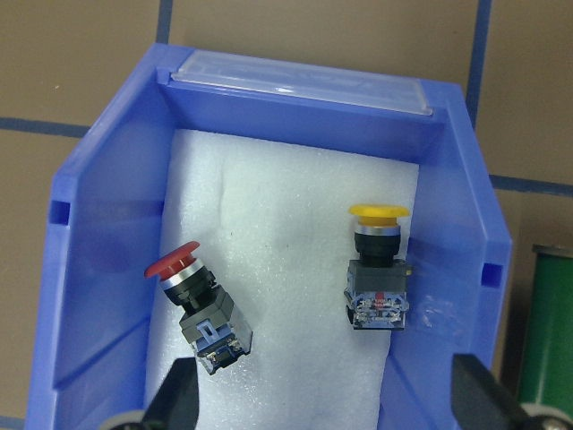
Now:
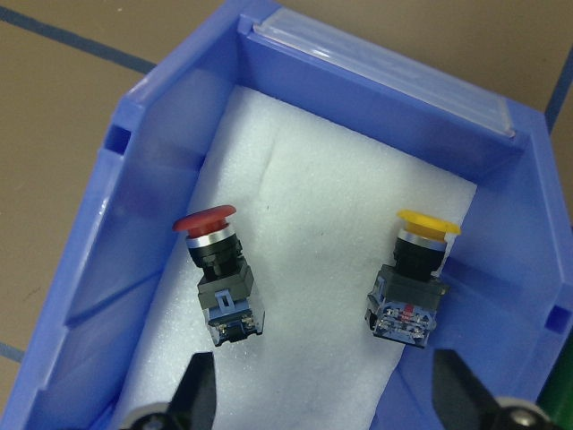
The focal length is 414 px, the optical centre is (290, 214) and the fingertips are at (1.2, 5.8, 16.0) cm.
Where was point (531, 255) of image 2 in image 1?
[465, 221]
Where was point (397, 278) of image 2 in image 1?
[361, 270]
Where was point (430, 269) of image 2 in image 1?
[391, 254]
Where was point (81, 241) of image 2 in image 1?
[50, 310]
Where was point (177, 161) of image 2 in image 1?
[133, 214]
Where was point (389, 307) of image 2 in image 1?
[362, 299]
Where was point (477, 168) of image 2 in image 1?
[414, 149]
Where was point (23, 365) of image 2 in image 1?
out of view
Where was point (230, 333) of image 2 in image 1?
[221, 360]
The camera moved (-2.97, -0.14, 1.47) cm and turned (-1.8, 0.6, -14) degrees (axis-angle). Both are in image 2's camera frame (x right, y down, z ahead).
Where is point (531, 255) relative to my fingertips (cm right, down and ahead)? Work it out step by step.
Same point in image 1: (465, 221)
Lens distortion: small
Without the rotation = (465, 221) rotated by (1.8, -0.6, 14) degrees = (454, 249)
Shift in x = 454 − 531 = -77 px
Pixels from centre = 454 − 290 = 164 px
Depth = (focal length × move right − pixels from centre × move ahead) / shift = (414 × (-2.97) − 164 × 1.47) / (-77) = (-1229.58 − 241.08) / (-77) = -1470.66 / (-77) = 19.1 cm
Right of the camera = (x − centre x) × depth / focal length = (531 − 290) × 19.1 / 414 = 11.1 cm
Down from the camera = (y − centre y) × depth / focal length = (255 − 214) × 19.1 / 414 = 1.9 cm
From the fingertips = (right, down, depth) − fingertips = (11.1, 1.9, 19.1) − (1.2, 5.8, 16.0) = (9.9, -3.9, 3.1) cm
Between the fingers? no
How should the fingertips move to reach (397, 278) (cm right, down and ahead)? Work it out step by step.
Same point in image 1: (361, 270)
Lens distortion: small
Without the rotation = (361, 270) rotated by (1.8, -0.6, 14) degrees = (342, 272)
Shift in x = 342 − 397 = -55 px
Pixels from centre = 342 − 290 = 52 px
Depth = (focal length × move right − pixels from centre × move ahead) / shift = (414 × (-2.97) − 52 × 1.47) / (-55) = (-1229.58 − 76.44) / (-55) = -1306.02 / (-55) = 23.7 cm
Right of the camera = (x − centre x) × depth / focal length = (397 − 290) × 23.7 / 414 = 6.1 cm
Down from the camera = (y − centre y) × depth / focal length = (278 − 214) × 23.7 / 414 = 3.7 cm
From the fingertips = (right, down, depth) − fingertips = (6.1, 3.7, 23.7) − (1.2, 5.8, 16.0) = (4.9, -2.1, 7.7) cm
Between the fingers? no
